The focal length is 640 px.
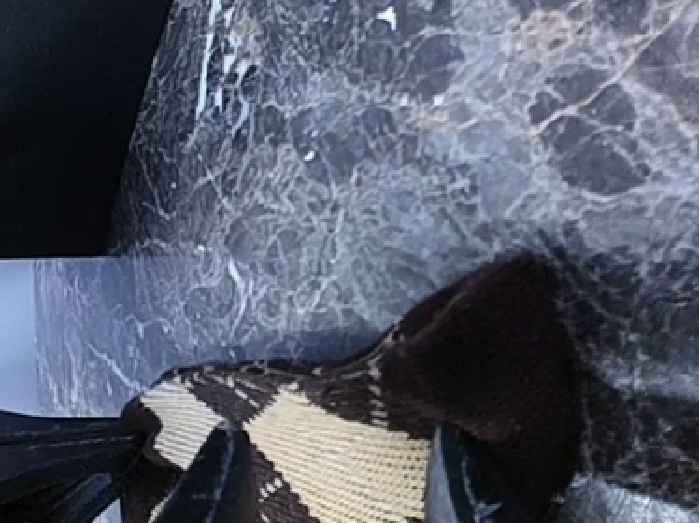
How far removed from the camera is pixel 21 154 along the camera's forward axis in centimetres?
22.7

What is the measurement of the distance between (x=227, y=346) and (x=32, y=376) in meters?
0.53

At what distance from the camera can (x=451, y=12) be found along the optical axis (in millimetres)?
96

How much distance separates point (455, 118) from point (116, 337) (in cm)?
22.3

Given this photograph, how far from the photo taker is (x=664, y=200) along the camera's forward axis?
2.67 inches

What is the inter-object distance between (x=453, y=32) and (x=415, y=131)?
0.02m

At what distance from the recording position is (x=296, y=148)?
0.14 metres

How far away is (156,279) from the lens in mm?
221

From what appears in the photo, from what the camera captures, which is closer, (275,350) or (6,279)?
(275,350)

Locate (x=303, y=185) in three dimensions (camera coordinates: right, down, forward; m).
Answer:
(-0.010, -0.016, 0.134)

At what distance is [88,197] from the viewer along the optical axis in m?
0.26

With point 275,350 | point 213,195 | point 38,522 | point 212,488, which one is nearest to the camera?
point 212,488

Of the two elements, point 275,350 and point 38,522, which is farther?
point 38,522

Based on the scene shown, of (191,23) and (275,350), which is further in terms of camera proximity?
(191,23)

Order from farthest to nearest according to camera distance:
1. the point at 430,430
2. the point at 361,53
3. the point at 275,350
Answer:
1. the point at 275,350
2. the point at 361,53
3. the point at 430,430

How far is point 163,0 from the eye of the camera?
0.670 feet

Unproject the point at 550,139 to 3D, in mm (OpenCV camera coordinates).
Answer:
(27, -16, 81)

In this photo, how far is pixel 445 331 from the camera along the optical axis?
3.36 inches

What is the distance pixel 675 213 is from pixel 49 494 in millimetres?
209

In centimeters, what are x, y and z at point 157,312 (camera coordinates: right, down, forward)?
(-6.8, 1.9, 22.1)

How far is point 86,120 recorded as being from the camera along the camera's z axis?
0.23 meters

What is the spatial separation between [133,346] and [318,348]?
14.5cm

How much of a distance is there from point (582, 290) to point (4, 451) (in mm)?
179
